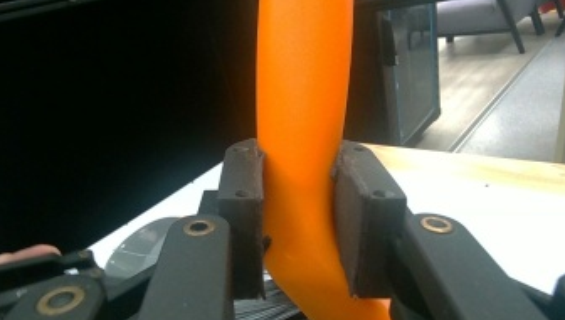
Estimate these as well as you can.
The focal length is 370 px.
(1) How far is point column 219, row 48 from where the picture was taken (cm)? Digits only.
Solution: 120.2
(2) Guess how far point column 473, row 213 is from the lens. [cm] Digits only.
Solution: 37.7
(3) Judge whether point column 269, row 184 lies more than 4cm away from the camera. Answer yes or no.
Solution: Yes
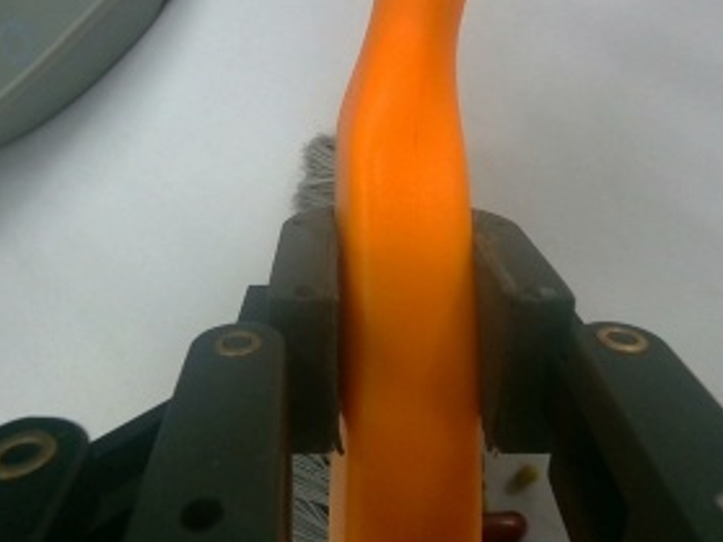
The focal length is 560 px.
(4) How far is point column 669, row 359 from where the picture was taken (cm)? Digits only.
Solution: 7.0
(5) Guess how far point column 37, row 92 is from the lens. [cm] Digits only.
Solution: 17.5
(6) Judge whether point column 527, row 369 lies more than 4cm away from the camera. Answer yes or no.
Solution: Yes
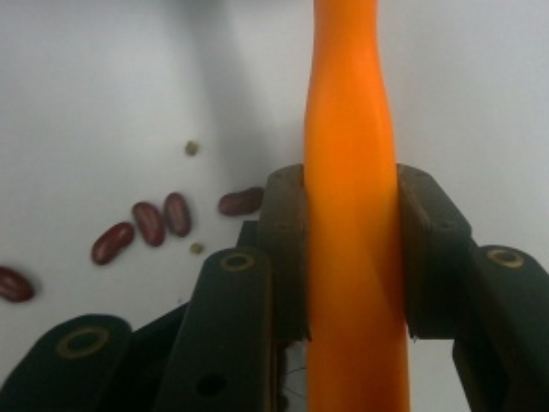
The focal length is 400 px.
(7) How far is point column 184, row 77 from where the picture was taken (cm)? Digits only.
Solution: 15.0
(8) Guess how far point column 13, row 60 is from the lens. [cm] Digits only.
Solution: 14.0
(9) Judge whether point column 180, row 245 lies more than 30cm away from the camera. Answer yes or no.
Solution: No
